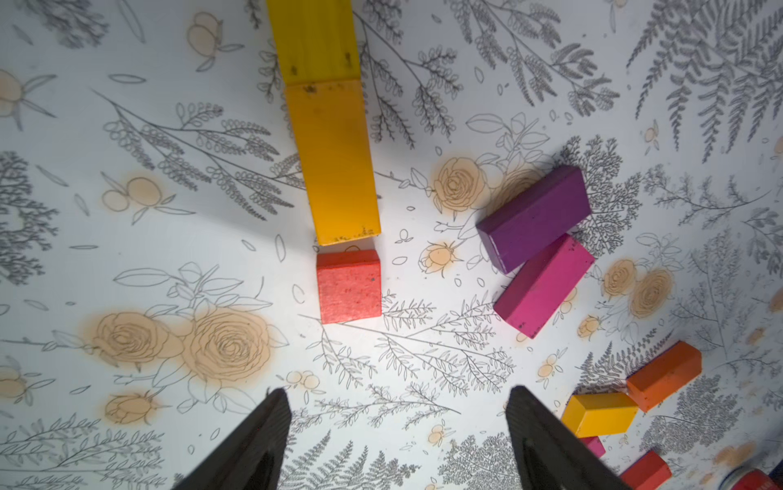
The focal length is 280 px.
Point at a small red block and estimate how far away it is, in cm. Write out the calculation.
Location: (349, 285)
Edges: (318, 289), (381, 283)
Apparent size = sqrt((381 - 318)^2 + (289 - 283)^2) = 63 px
Physical size ≈ 3.0 cm
Depth = focal length * physical size / apparent size = 280 * 3.0 / 63 = 13.3 cm
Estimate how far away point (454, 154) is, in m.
0.139
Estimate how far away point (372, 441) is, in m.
0.187
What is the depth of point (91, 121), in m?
0.101
